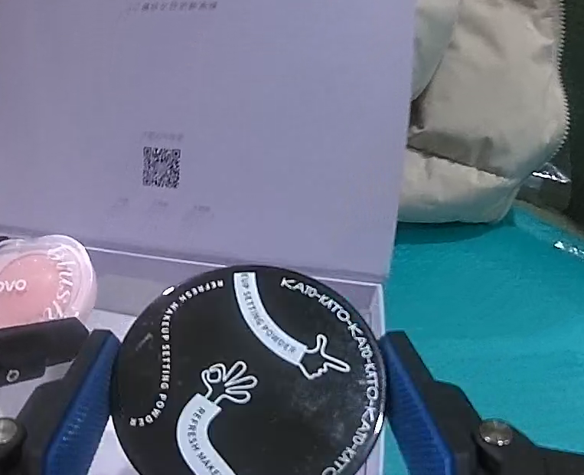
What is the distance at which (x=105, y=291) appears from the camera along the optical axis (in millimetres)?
251

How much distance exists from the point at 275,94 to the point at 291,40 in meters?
0.03

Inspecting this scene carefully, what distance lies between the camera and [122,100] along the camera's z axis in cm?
20.7

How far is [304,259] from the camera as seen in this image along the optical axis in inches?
8.71

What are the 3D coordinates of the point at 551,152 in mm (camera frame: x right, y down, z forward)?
(177, -55, 281)

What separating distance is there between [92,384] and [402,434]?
70 mm

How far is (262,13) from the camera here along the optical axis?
0.630 ft

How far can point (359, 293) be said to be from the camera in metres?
0.22

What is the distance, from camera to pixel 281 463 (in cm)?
9.4

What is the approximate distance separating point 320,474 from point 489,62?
274 mm

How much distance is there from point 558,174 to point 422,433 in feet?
1.11

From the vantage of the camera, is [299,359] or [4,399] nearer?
[299,359]

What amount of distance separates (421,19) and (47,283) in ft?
0.74

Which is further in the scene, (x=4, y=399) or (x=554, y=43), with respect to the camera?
(x=554, y=43)

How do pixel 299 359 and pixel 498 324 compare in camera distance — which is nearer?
pixel 299 359

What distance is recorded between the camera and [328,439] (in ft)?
0.32

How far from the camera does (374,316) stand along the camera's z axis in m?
0.22

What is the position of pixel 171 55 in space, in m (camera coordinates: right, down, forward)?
(-0.055, -0.083, 0.200)

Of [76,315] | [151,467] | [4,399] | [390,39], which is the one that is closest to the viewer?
[151,467]

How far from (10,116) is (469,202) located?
0.28 metres

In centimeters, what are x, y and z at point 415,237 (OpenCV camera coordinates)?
(8.6, 0.1, 32.1)

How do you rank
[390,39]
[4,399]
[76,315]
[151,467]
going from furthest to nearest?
[4,399] > [390,39] > [76,315] > [151,467]

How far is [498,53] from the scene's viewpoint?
0.27 m
